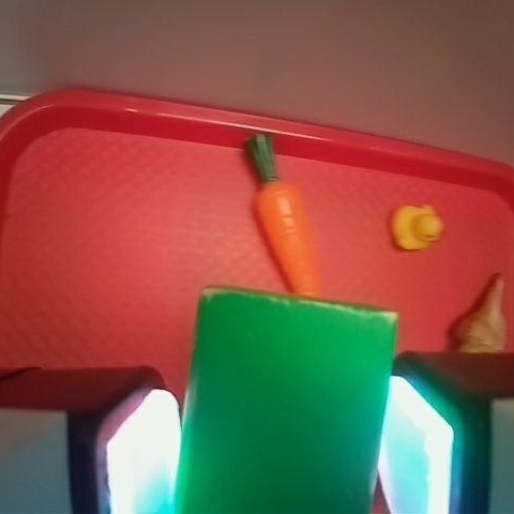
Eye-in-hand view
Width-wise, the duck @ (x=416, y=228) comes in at 3.5 cm.
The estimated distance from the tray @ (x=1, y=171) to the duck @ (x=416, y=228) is 27.9 cm.
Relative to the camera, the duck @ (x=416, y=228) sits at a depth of 25.4 cm.
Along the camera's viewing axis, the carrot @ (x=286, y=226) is 23.0 cm out.
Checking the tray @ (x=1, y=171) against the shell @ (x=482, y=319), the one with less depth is the tray.
